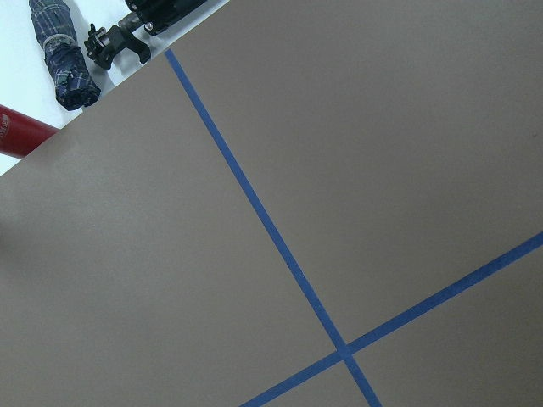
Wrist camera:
point (432, 302) camera distance	36.7 cm
point (530, 179) camera distance	35.9 cm
point (344, 41) camera distance	42.3 cm
point (461, 115) camera distance	38.2 cm
point (5, 319) camera distance	48.9 cm
